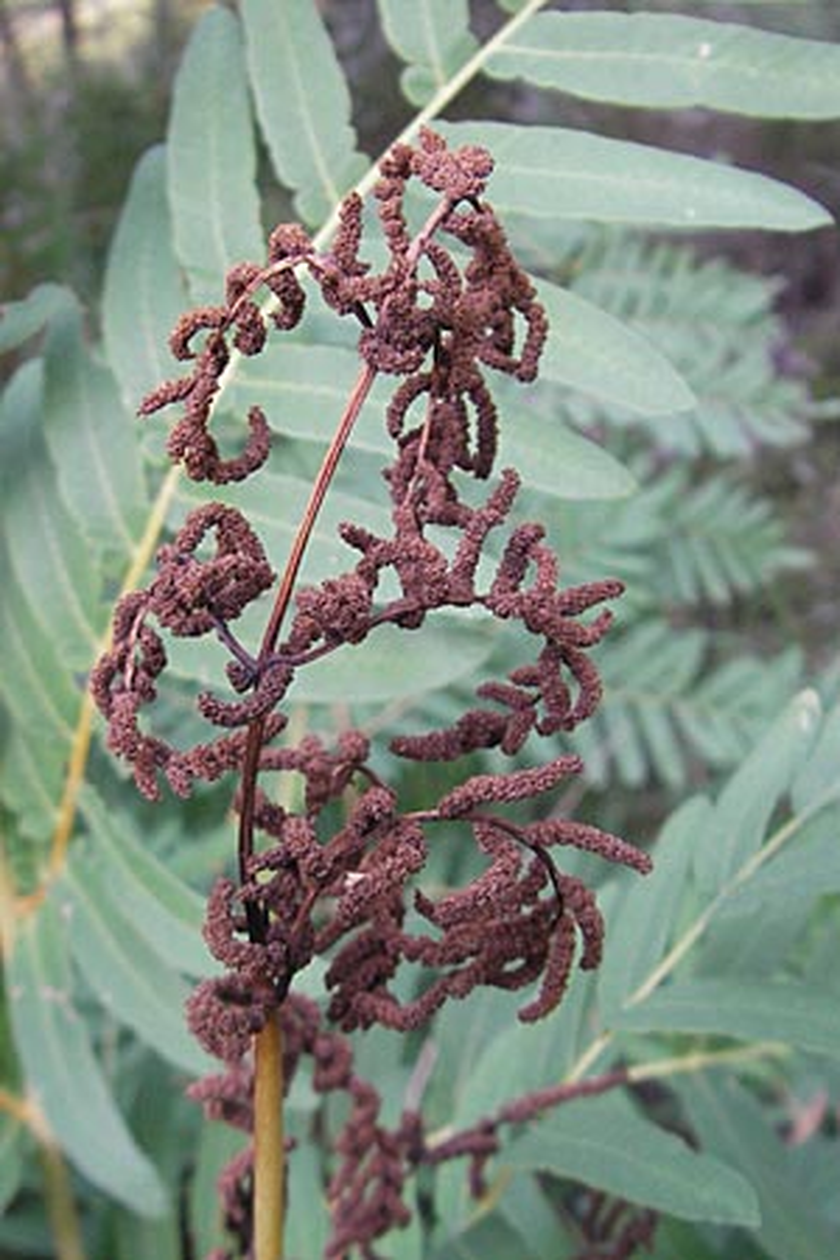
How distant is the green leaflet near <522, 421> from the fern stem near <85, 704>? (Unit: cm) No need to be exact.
8cm
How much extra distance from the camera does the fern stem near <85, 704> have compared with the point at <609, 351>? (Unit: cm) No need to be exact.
5cm
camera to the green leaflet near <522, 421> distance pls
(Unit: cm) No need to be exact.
33cm
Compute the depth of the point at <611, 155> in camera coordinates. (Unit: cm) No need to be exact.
32cm
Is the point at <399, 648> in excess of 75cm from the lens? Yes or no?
no
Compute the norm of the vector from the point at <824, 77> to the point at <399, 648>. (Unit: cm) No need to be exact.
8cm
